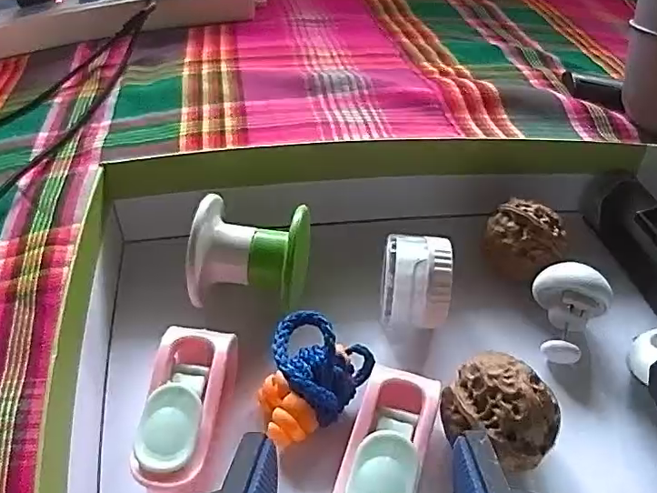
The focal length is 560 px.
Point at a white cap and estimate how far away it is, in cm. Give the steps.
Location: (414, 278)
Edges: (414, 329), (419, 236)
Size in the image = √((419 − 414)² + (329 − 236)²) = 93 px
True size ≈ 2.6 cm
Distance from the camera = focal length × true size / size in the image = 560 × 2.6 / 93 = 15.7 cm
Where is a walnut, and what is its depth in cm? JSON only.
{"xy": [500, 408], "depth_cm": 12.7}
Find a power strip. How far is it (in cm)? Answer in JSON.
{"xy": [110, 7], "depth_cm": 29.8}
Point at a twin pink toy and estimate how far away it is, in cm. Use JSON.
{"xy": [182, 415], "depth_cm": 12.2}
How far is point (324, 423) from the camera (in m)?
0.144
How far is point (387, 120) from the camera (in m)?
0.253
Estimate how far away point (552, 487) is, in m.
0.142
